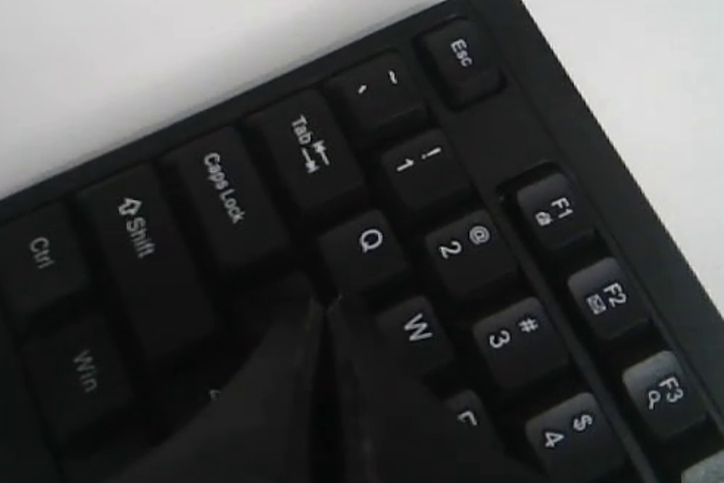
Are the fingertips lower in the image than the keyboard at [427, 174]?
yes

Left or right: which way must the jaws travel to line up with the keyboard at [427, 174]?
right

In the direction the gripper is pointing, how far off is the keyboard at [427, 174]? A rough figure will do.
4 centimetres

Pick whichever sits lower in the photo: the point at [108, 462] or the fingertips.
the point at [108, 462]

